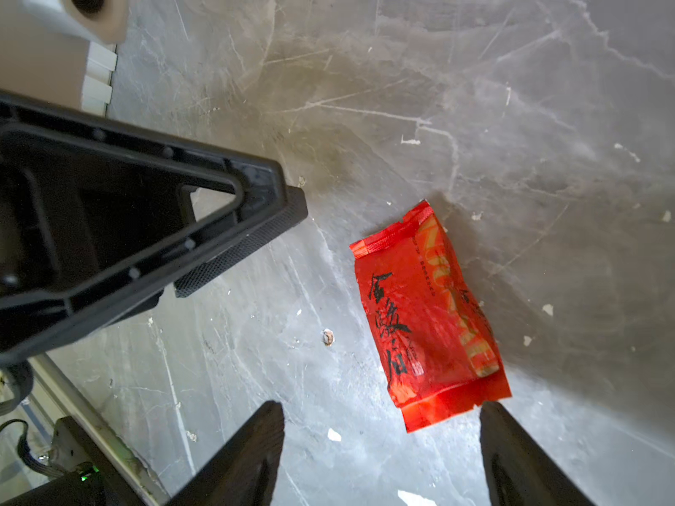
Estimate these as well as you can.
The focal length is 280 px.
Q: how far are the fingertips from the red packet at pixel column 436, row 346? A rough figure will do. 5 centimetres
